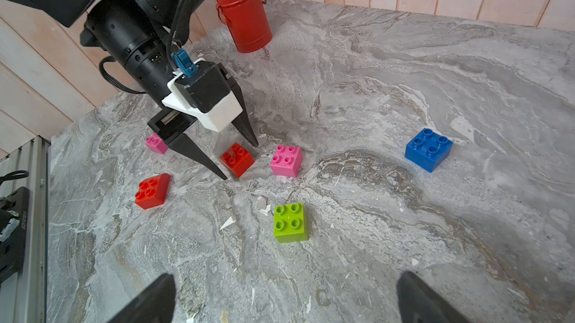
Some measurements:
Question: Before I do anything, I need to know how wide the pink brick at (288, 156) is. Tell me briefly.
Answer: That'd be about 37 millimetres.

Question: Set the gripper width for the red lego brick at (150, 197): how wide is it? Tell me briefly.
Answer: Around 39 millimetres across.

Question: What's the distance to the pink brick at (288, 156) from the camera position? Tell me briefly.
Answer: That's 295 millimetres.

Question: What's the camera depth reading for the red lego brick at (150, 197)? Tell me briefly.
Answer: Depth: 322 millimetres.

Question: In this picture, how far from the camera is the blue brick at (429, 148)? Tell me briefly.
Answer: 242 millimetres.

